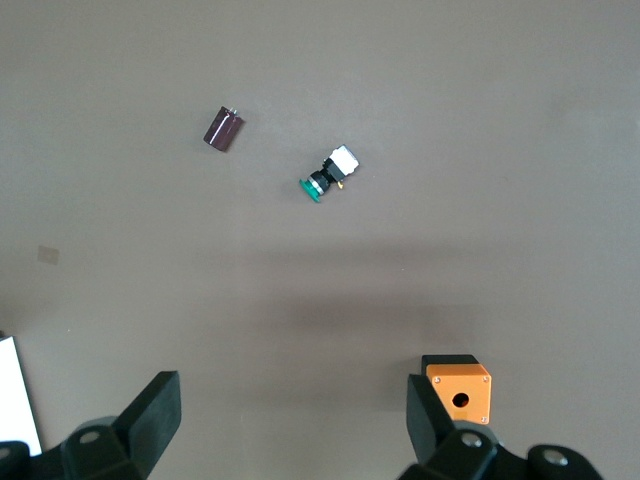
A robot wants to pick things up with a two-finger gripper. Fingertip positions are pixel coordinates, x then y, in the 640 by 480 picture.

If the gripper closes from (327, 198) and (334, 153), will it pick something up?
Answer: No

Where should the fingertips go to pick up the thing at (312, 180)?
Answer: [[316, 158], [345, 193]]

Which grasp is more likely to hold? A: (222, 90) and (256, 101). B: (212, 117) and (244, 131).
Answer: B

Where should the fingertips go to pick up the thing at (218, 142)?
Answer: [[208, 119], [241, 140]]

